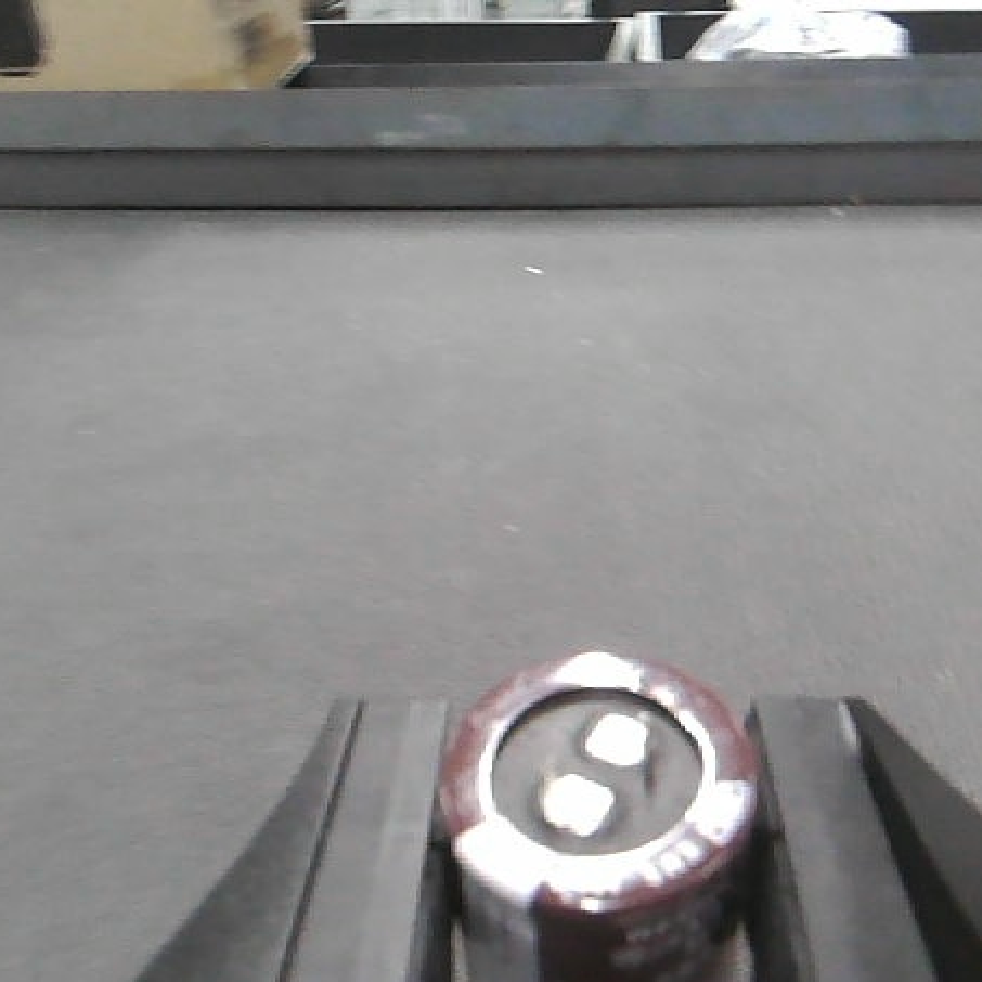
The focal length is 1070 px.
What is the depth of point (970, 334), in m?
0.567
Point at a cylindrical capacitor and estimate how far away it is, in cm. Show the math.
Location: (601, 779)
Edge pixels: (454, 846), (744, 846)
Size in the image = 744 - 454 = 290 px
Actual size ~ 2.5 cm
Distance from the camera = focal length * actual size / size in the image = 1070 * 2.5 / 290 = 9.2 cm
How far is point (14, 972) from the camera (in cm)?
25.6
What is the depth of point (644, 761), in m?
0.100
